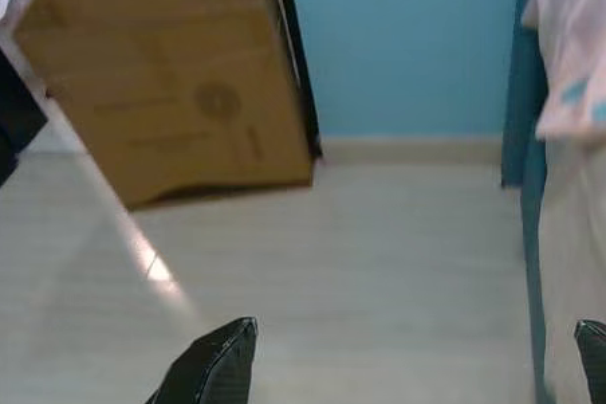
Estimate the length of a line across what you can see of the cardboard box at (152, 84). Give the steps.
True size ≈ 42.0 cm
Endpoints: (54, 97), (292, 66)
Apparent size = √((292 − 54)² + (97 − 66)²) = 240 px
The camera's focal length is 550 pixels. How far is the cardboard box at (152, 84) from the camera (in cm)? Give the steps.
Distance from the camera = focal length × true size / apparent size = 550 × 42.0 / 240 = 96.2 cm
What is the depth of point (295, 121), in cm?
107.4
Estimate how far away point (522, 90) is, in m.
0.980
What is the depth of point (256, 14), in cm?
89.2
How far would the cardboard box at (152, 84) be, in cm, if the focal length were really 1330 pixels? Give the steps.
Distance from the camera = focal length × true size / apparent size = 1330 × 42.0 / 240 = 232.8 cm
